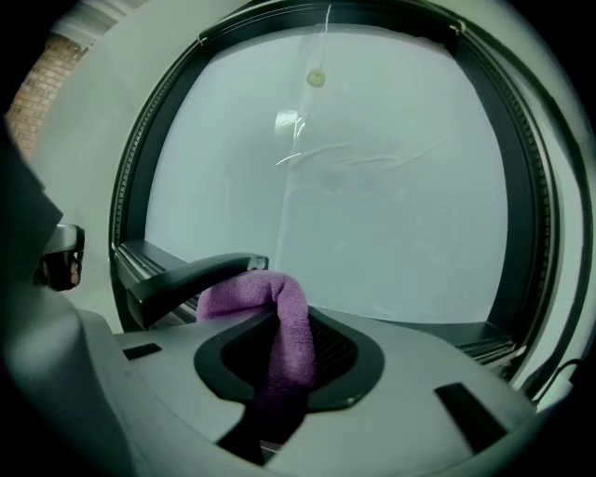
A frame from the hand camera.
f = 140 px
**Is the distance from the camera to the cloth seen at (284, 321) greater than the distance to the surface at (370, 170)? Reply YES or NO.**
NO.

